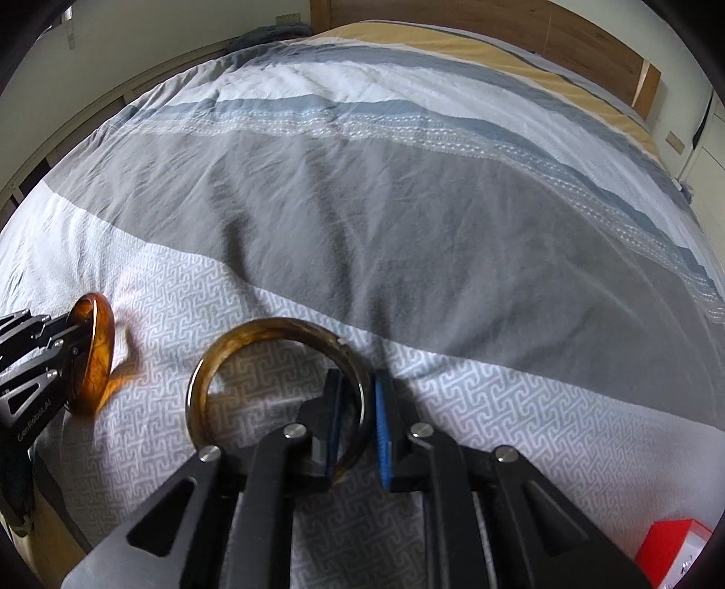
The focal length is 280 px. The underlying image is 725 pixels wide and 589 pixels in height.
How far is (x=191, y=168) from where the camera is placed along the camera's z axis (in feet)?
0.628

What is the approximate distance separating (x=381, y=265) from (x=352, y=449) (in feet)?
0.261

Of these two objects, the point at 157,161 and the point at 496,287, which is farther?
the point at 157,161

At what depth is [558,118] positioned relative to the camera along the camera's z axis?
340mm

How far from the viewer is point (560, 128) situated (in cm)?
29.4

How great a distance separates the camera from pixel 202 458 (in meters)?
0.061

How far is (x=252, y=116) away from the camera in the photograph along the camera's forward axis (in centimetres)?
25.0

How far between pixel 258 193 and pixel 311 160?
0.048 metres

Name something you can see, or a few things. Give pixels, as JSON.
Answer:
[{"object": "amber bangle", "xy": [96, 353]}, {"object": "red box", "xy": [671, 549]}, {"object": "darker brown bangle", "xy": [226, 349]}]

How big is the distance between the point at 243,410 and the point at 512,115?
0.440 metres

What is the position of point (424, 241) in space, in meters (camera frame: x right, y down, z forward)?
(0.033, -0.032, 0.134)

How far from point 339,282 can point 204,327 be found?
0.064 m

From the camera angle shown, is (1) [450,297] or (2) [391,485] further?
(1) [450,297]

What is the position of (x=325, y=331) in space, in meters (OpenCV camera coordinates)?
(-0.013, 0.010, 0.105)

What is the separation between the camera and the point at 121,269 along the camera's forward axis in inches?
5.17

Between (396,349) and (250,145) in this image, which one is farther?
(250,145)

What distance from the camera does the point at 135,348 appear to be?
102mm

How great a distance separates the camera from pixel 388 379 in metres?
0.097
